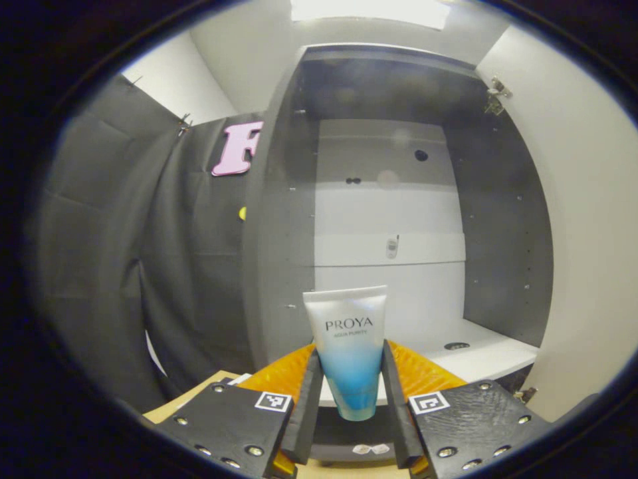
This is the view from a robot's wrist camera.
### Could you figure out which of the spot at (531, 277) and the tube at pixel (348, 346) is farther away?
the spot at (531, 277)

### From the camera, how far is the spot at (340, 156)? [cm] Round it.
56 centimetres

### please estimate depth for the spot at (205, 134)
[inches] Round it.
36 inches

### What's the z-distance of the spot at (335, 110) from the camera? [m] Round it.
0.51 metres

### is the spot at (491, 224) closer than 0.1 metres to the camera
no

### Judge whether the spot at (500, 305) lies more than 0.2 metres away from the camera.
yes

